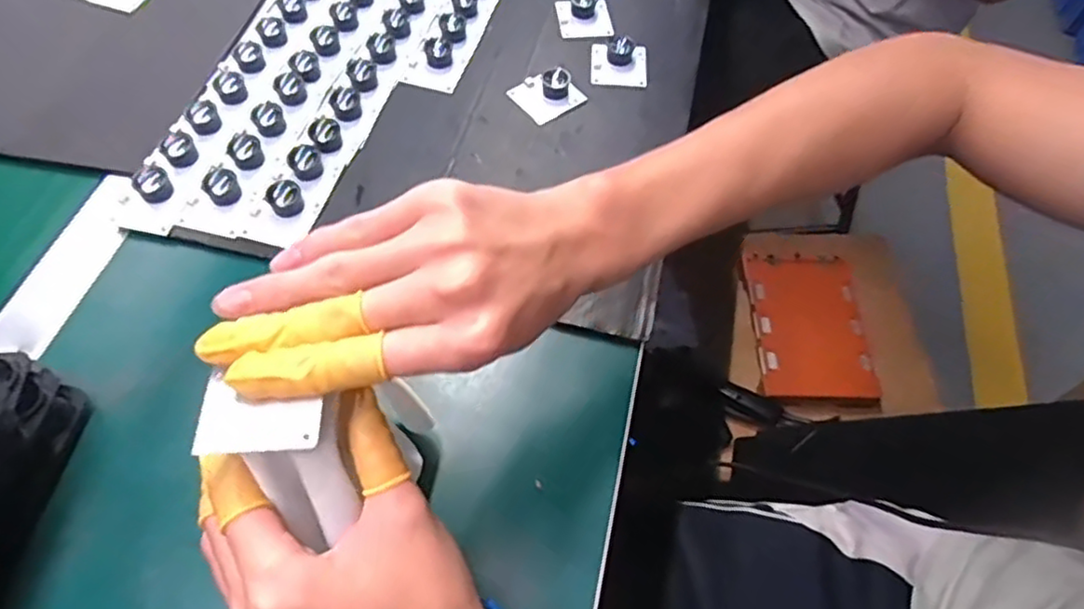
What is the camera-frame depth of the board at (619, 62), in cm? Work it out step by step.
Opposite edges: (590, 62), (646, 62)
Physical size across the line of sight ≈ 4.5 cm
Apparent size = 646 - 590 = 56 px
Focal length ≈ 670 px
Distance from the camera = focal length · physical size / apparent size = 670 · 4.5 / 56 = 53.8 cm
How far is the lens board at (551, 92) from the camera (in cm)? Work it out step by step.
Opposite edges: (514, 103), (570, 73)
Physical size across the line of sight ≈ 4.9 cm
Apparent size = √((570 - 514)² + (103 - 73)²) = 64 px
Distance from the camera = focal length · physical size / apparent size = 670 · 4.9 / 64 = 51.3 cm
